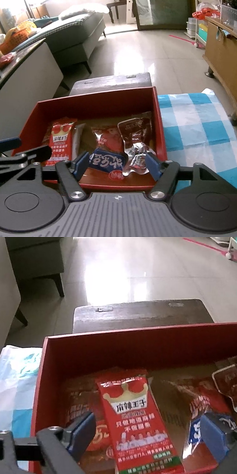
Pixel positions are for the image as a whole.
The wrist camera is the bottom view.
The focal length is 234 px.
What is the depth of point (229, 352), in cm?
33.0
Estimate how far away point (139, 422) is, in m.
0.233
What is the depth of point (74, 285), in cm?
98.1
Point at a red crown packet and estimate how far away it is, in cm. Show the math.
Location: (142, 420)
Edges: (108, 430), (162, 419)
Span in pixels = sqrt((162 - 108)**2 + (430 - 419)**2) = 55 px
Physical span ~ 5.7 cm
Distance from the camera = focal length * physical span / span in pixels = 234 * 5.7 / 55 = 24.3 cm
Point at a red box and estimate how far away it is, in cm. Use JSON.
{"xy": [155, 345], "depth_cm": 29.9}
